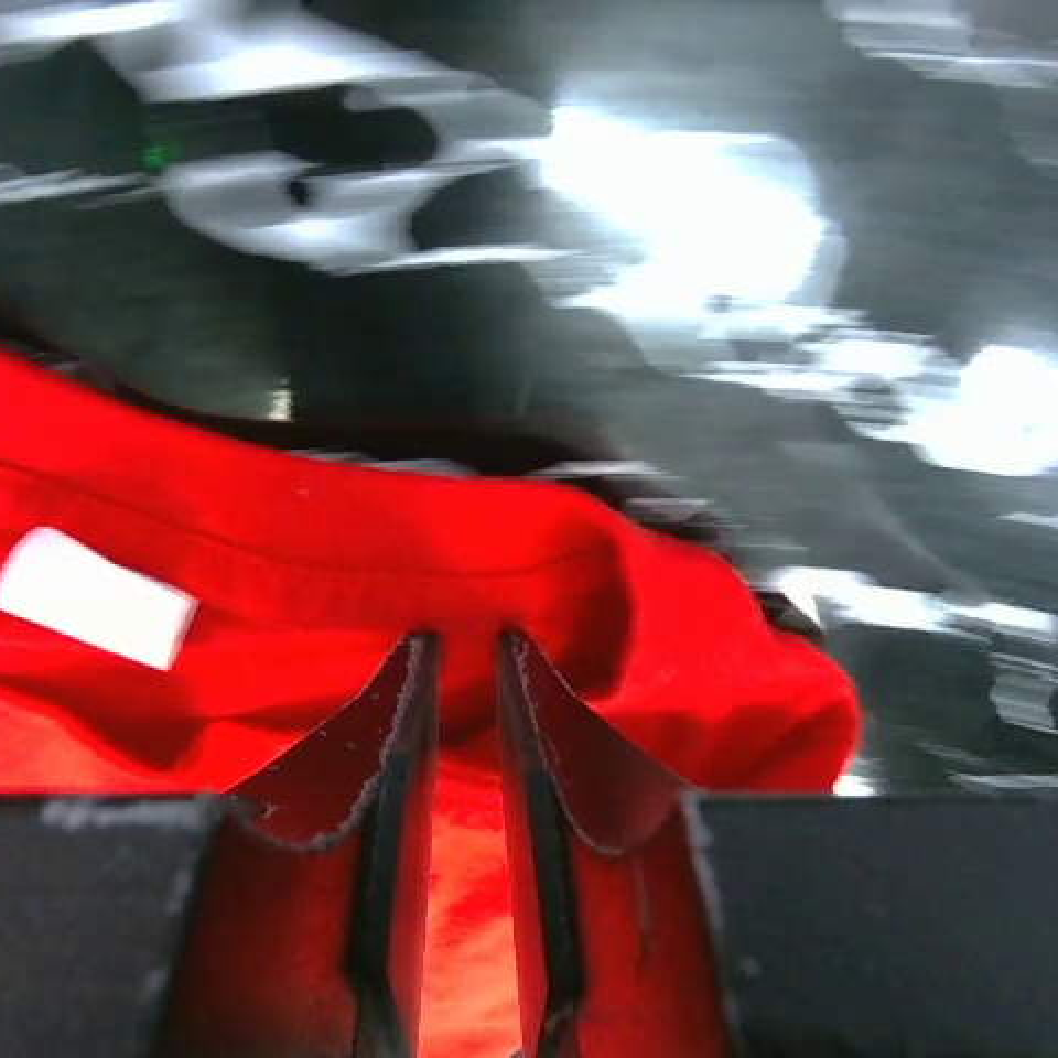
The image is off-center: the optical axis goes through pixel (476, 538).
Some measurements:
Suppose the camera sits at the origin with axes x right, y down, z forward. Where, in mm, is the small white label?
-62, 7, 128
